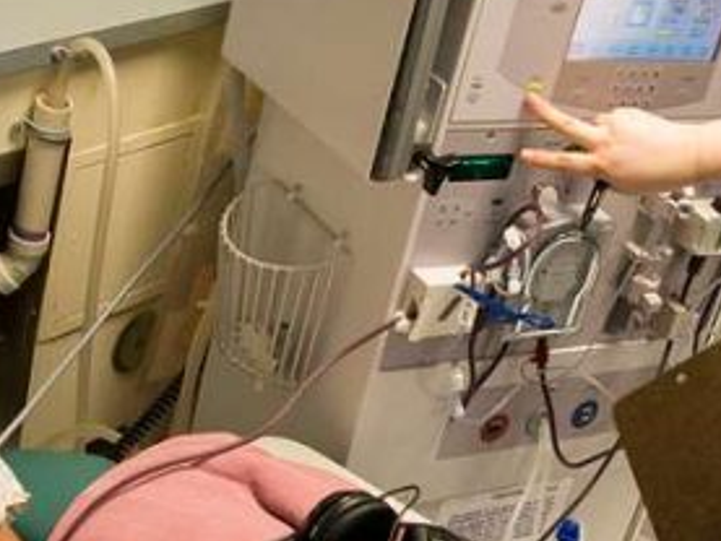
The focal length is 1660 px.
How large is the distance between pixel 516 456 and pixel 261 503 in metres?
0.57

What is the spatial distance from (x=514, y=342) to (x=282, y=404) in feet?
0.98

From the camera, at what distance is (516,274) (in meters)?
1.86

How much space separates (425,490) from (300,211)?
394 mm

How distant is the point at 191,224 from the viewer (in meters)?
2.29

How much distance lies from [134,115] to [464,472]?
25.0 inches

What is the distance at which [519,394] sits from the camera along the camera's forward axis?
6.81 ft

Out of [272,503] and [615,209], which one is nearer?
[272,503]

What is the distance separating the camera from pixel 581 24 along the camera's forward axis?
5.79 ft

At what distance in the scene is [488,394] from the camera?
2038 millimetres

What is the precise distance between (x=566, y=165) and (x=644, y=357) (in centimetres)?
51

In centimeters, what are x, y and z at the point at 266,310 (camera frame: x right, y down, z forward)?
(-12, 5, 204)

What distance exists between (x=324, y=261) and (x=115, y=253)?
18.4 inches

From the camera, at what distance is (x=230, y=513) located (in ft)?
5.27

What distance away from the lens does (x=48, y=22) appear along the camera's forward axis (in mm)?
1997

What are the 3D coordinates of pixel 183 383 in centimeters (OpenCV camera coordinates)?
(-25, 16, 230)

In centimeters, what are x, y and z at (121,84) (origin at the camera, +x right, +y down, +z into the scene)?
(-31, -24, 215)

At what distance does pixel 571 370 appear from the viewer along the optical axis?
6.86 ft

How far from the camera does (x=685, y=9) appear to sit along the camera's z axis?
1853 mm
